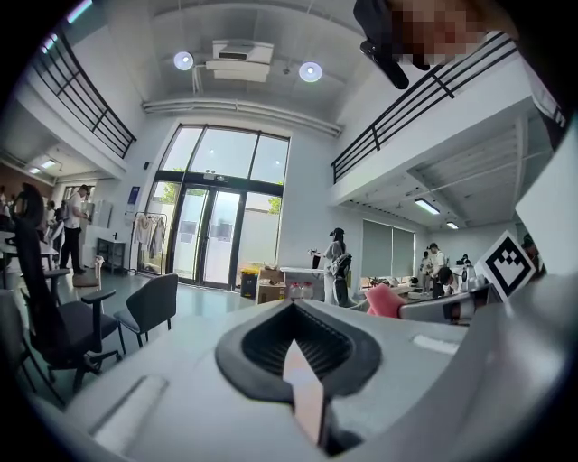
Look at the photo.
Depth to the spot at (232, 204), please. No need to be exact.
3.0 m.

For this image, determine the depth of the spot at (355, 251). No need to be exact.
3.4 m.

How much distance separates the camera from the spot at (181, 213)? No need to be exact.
2.7 m.

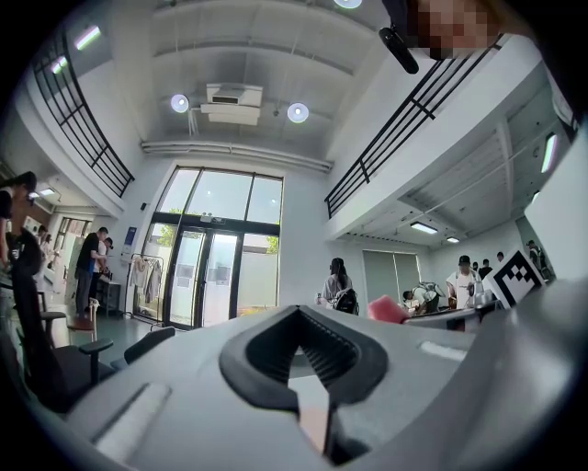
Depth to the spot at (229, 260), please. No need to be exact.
2.9 m.

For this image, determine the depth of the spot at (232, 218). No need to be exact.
3.2 m.

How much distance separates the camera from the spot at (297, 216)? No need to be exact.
3.4 m.

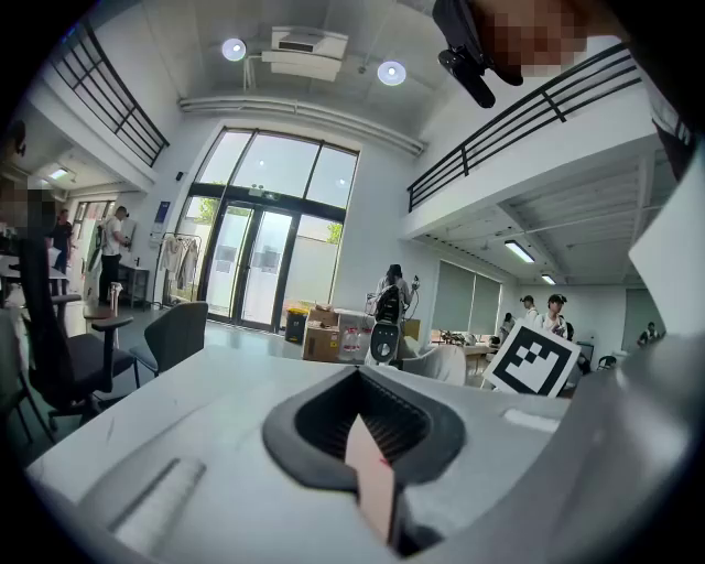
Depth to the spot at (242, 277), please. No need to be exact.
2.7 m.

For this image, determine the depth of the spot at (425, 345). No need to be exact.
3.4 m.

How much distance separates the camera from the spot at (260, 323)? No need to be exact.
2.8 m.

